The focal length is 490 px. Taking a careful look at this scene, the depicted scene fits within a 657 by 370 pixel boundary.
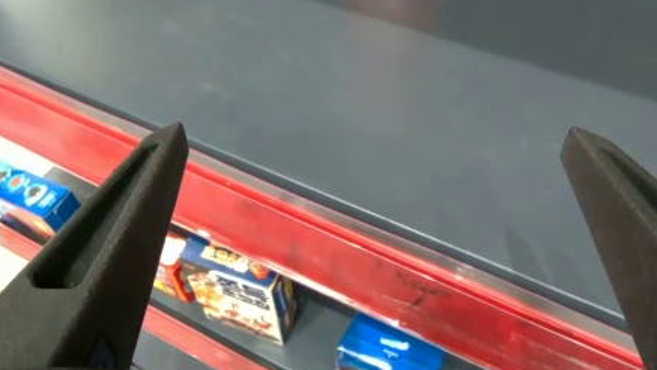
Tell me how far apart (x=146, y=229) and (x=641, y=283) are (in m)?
0.095

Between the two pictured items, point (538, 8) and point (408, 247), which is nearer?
point (408, 247)

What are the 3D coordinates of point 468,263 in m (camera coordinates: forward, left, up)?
(0.203, -0.058, -0.033)

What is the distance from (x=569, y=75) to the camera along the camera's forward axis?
0.876 ft

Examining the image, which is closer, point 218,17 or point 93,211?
point 93,211

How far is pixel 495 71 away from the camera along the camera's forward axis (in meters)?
0.269

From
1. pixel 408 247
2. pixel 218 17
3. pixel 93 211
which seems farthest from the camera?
pixel 218 17

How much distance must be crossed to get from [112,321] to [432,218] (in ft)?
0.512

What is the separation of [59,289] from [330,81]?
201mm

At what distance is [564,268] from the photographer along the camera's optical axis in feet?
0.661

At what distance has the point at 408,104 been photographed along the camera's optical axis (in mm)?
255

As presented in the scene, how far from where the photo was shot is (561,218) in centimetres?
21.6

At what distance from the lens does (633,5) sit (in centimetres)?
30.4

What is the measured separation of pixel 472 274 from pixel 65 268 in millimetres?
157

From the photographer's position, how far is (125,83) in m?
0.264

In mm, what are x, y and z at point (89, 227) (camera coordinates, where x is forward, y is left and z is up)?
(90, 43, -8)

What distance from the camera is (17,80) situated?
267mm

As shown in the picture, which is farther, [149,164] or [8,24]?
[8,24]

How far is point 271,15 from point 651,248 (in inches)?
9.98

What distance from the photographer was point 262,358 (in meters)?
0.527

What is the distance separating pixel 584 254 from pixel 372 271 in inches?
3.54

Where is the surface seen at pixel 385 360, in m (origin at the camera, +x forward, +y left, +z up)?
(0.419, -0.048, -0.147)

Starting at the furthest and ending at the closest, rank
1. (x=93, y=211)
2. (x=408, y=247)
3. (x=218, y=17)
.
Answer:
(x=218, y=17), (x=408, y=247), (x=93, y=211)
